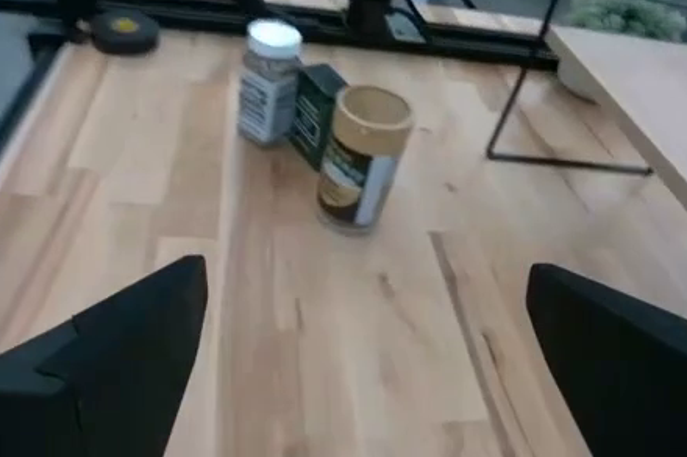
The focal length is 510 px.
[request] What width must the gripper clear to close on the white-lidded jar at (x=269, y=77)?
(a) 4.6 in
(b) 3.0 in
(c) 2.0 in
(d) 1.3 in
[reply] (c)
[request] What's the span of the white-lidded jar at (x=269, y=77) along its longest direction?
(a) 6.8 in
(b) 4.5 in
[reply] (b)
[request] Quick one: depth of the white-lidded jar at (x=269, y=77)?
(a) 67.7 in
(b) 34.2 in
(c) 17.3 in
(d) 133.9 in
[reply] (c)
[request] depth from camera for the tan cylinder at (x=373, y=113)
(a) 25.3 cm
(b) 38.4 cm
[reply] (b)
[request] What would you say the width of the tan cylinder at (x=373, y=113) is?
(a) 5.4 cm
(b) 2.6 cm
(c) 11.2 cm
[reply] (a)
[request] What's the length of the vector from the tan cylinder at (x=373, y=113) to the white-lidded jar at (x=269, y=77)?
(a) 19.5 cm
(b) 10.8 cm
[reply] (b)
